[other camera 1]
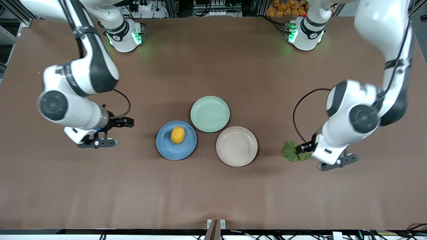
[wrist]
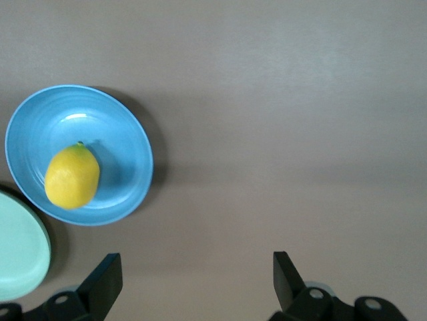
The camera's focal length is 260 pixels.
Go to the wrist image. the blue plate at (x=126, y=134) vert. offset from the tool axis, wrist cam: 7 centimetres up.
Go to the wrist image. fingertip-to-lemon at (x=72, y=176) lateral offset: 17 centimetres left.
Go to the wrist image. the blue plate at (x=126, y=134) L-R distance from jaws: 11 centimetres left.
